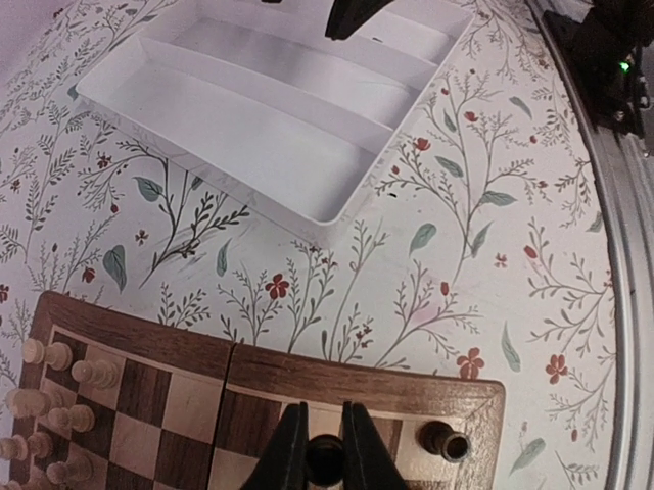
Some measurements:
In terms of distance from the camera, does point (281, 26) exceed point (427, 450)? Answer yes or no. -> Yes.
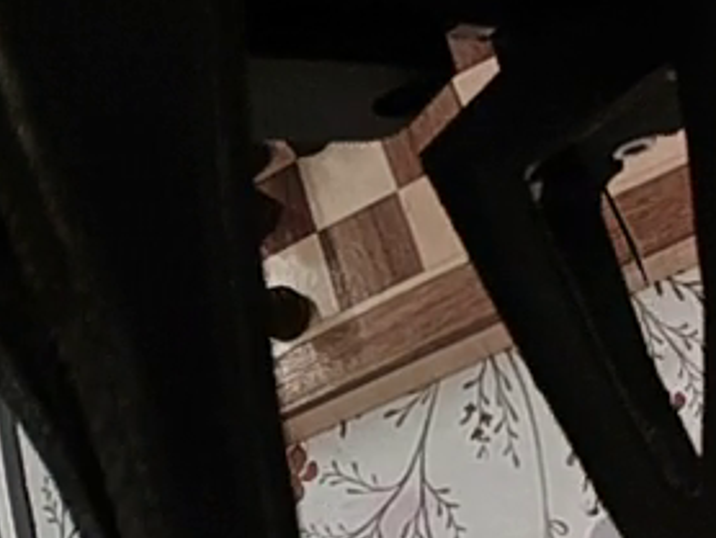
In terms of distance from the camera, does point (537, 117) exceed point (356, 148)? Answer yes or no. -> No.
